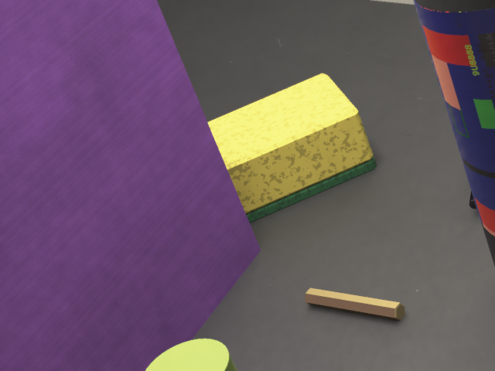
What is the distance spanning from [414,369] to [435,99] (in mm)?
256

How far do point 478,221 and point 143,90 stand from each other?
182 mm

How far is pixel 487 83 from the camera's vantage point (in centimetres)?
44.3

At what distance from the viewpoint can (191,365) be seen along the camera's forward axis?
36.3 cm

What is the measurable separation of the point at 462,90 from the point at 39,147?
7.19 inches

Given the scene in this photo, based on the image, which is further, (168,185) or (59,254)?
(168,185)

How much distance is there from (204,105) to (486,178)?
38.8 centimetres

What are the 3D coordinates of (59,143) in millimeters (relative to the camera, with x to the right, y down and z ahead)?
(-83, -19, 508)

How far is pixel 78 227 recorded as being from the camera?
517 mm

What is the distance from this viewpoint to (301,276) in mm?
597

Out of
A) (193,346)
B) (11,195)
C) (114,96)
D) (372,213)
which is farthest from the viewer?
(372,213)

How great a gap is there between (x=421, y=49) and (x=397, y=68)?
26 millimetres

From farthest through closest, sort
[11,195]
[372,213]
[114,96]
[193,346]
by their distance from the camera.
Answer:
[372,213] > [114,96] > [11,195] > [193,346]

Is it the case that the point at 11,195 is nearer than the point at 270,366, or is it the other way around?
the point at 11,195

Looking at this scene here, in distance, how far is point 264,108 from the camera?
0.694 metres

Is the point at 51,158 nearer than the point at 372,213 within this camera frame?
Yes

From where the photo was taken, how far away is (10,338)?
0.482m

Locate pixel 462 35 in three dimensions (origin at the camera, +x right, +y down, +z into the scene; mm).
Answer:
(82, -57, 437)

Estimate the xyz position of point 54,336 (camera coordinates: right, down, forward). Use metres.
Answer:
(-0.085, 0.067, 0.503)

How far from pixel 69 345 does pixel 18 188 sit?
0.076 meters

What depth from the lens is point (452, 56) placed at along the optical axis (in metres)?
0.447

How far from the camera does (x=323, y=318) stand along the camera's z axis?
0.558 meters

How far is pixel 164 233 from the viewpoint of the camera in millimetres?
566
